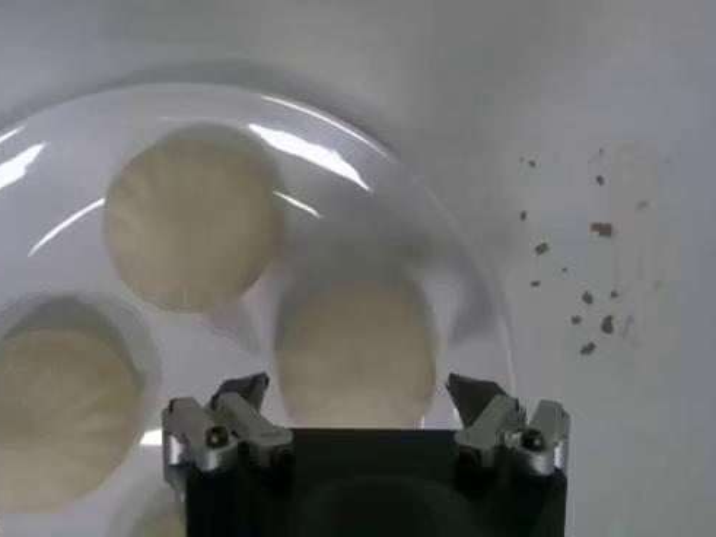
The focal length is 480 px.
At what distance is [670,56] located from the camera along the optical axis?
0.953 ft

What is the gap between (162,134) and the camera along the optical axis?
23.1 centimetres

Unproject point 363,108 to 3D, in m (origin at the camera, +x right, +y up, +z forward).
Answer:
(0.003, 0.086, 0.259)

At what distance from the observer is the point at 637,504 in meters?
0.28

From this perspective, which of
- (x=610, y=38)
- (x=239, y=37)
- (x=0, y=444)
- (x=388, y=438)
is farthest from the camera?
(x=610, y=38)

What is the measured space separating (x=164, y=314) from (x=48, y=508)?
0.11m

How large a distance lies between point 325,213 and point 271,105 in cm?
6.0

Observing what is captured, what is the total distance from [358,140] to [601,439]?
21.8 centimetres

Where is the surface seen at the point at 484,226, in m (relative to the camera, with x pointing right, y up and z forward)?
(0.070, 0.023, 0.269)

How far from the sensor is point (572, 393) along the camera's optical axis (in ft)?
0.91

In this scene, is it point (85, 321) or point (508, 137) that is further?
point (508, 137)

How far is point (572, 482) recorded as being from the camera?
27.4cm

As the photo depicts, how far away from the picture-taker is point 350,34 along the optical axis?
0.26 meters

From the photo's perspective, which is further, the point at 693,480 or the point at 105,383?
the point at 693,480

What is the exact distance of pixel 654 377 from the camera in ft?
0.93

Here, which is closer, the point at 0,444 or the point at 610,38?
the point at 0,444

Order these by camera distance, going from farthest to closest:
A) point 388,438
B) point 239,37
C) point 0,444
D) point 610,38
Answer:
point 610,38, point 239,37, point 0,444, point 388,438

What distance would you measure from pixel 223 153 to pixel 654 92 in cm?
25.2

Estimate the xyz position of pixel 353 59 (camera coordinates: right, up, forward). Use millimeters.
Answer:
(-3, 114, 259)

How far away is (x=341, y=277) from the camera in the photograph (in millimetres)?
253

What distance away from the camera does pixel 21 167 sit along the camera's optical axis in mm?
218

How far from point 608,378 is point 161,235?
0.850 ft

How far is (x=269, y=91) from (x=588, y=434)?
261 millimetres
